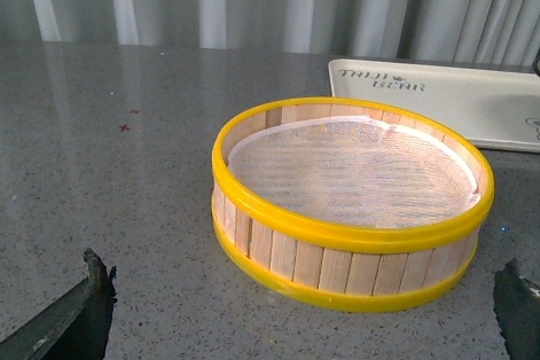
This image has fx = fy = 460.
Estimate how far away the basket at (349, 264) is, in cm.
31.2
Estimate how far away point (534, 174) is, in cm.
47.8
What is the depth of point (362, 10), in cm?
76.0
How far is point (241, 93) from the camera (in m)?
0.635
